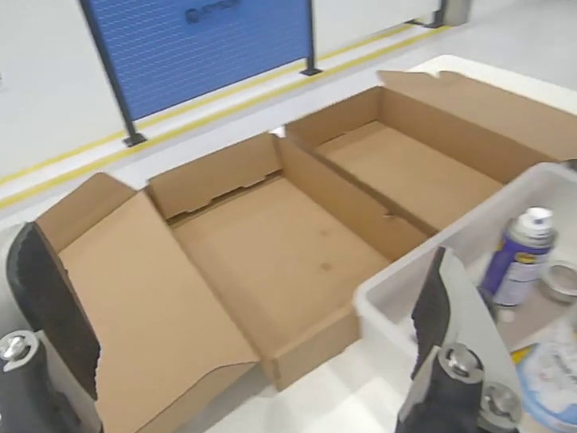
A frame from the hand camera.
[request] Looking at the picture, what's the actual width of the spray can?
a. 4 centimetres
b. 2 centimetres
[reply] a. 4 centimetres
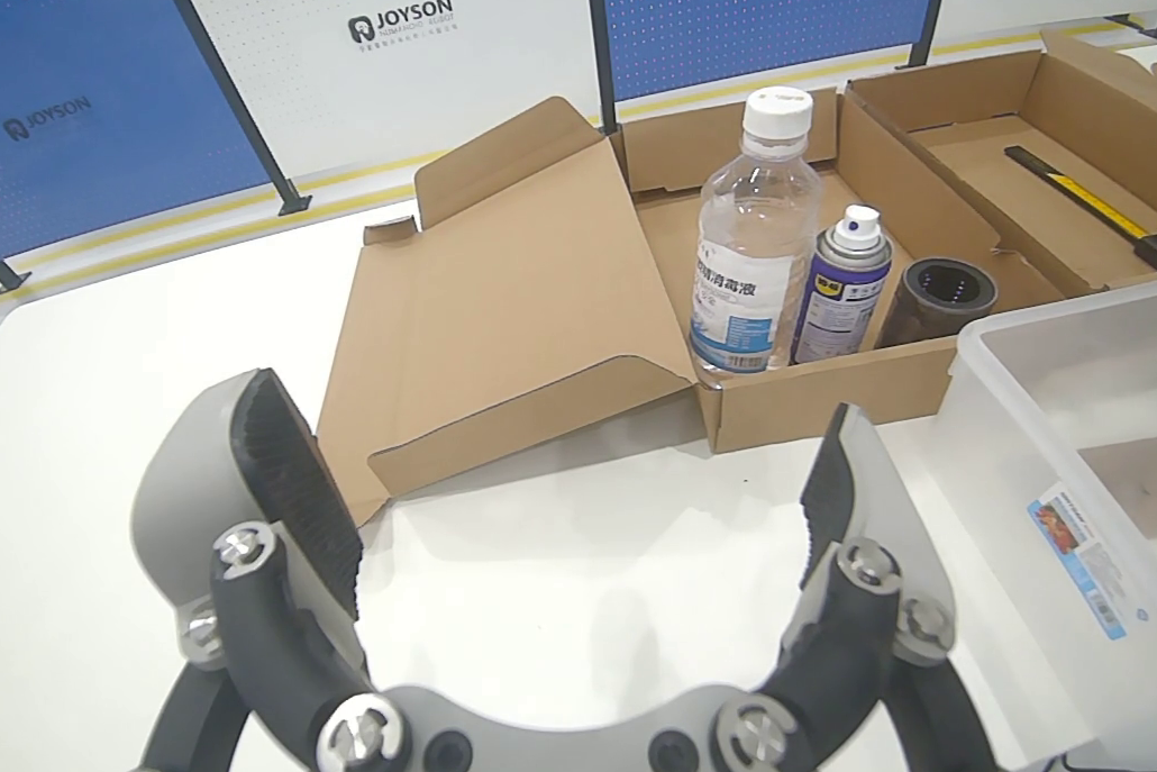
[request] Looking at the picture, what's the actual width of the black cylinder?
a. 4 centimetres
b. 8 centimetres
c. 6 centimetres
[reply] c. 6 centimetres
